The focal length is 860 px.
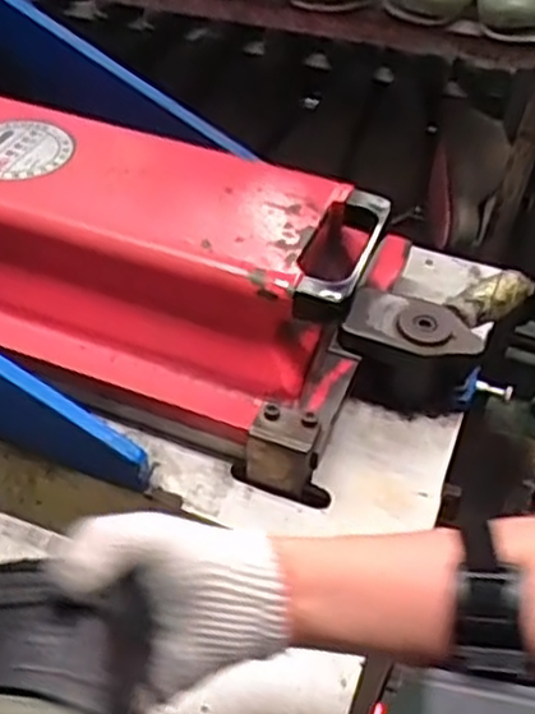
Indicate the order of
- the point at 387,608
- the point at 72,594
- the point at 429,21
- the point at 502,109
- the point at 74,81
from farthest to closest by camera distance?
the point at 502,109 → the point at 74,81 → the point at 429,21 → the point at 387,608 → the point at 72,594

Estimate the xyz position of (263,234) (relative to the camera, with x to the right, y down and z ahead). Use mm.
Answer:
(-4, -98, 681)

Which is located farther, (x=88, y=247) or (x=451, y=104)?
(x=451, y=104)

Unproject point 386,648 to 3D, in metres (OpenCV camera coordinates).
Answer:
(0.059, 0.146, 0.435)

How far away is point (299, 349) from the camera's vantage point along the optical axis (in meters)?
0.68

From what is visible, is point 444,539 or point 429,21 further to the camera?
point 429,21

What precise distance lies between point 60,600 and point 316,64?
37.97 inches

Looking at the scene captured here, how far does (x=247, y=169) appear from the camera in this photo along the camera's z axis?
29.33 inches

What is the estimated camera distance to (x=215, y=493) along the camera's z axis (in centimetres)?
65.8

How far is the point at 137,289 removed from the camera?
26.61 inches

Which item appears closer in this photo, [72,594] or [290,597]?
[72,594]

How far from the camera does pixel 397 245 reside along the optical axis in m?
0.82

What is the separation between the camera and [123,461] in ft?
2.09

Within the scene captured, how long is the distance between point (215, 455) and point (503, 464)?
51.37 inches

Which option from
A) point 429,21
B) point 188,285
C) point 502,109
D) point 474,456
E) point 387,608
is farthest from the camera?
point 474,456

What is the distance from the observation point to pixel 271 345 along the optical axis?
0.67 meters

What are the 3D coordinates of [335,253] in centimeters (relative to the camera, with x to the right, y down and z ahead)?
(5.8, -9.0, 74.8)

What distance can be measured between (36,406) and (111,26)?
82.2 centimetres

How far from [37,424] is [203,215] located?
0.687 feet

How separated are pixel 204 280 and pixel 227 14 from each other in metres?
0.37

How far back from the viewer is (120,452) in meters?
0.63

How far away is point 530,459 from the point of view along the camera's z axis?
1.87 meters

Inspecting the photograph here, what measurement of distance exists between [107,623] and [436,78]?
934 millimetres
